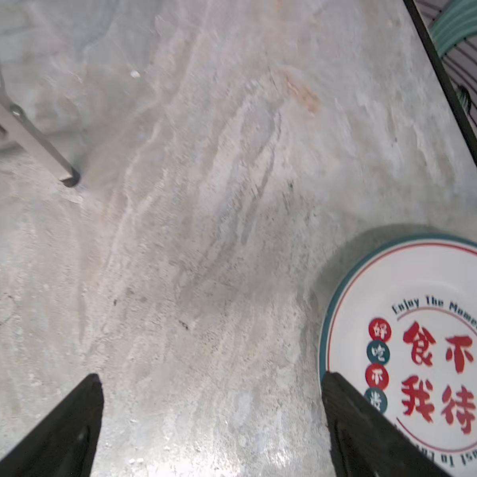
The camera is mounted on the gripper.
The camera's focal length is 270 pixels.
the plate at [448, 338] separation from fingertips = 9 inches
